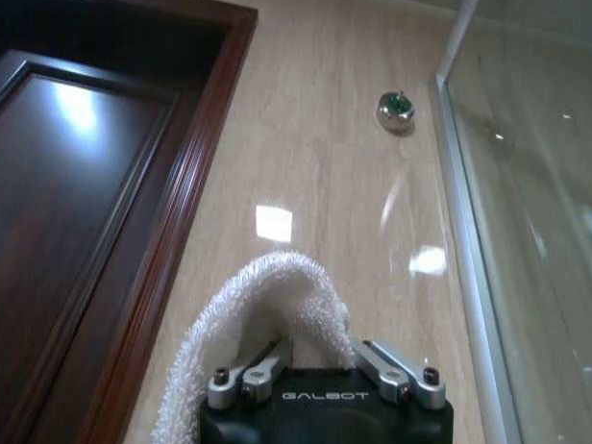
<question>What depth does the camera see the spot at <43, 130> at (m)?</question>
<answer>Looks like 0.82 m.</answer>
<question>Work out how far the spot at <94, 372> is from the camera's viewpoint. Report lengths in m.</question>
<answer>Maybe 0.52 m.</answer>
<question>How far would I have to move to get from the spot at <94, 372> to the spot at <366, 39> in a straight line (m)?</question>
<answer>approx 0.95 m</answer>
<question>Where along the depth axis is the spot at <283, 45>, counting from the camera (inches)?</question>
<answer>I'd estimate 36 in.</answer>
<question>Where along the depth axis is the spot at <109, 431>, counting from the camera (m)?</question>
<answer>0.39 m, roughly.</answer>
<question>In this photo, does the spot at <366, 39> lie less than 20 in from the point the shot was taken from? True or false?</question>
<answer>false</answer>
